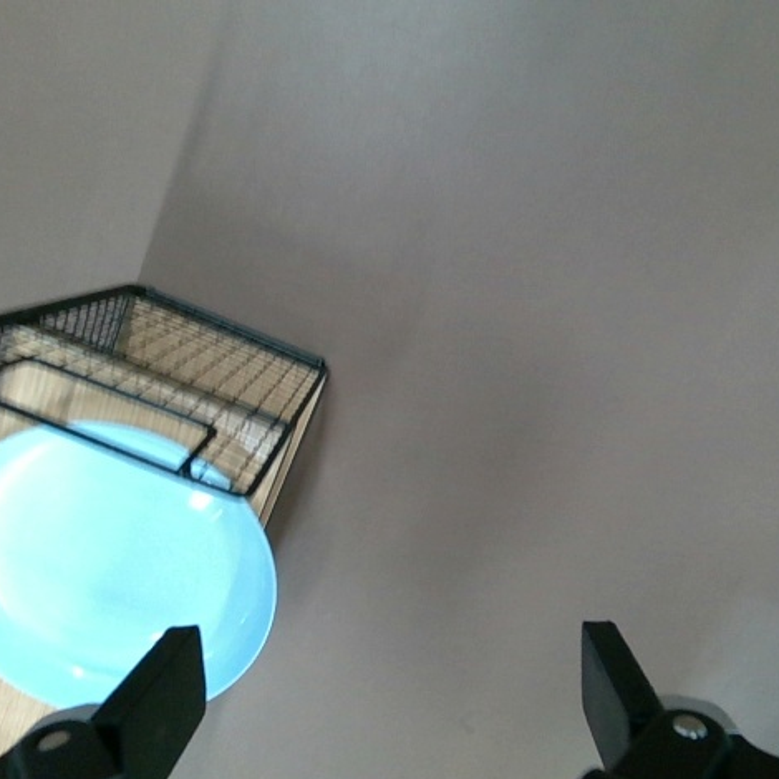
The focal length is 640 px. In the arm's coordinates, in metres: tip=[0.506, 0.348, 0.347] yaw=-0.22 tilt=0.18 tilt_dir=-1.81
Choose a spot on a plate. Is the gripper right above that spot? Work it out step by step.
Plate: at (75, 551)
Where the gripper would land: (417, 347)
Gap right in the image ≈ -0.190 m
Gap up in the image ≈ -0.078 m
Image right, in the arm's axes = (cos(yaw), sin(yaw)) = (cos(-0.22), sin(-0.22)) = (0.976, -0.218)
Image up, in the arm's axes = (-sin(yaw), cos(yaw)) = (0.218, 0.976)
Move = gap right × image right + gap up × image up = -0.190 × (0.976, -0.218) + (-0.078) × (0.218, 0.976) = (-0.202, -0.035) m
Target = tip + move = (0.506, 0.348) + (-0.202, -0.035) = (0.304, 0.313) m
Length of the move = √((-0.202)² + (-0.035)²) = 0.205 m
Lined up (within 0.02 m)? 0.205 ≥ 0.02, so no
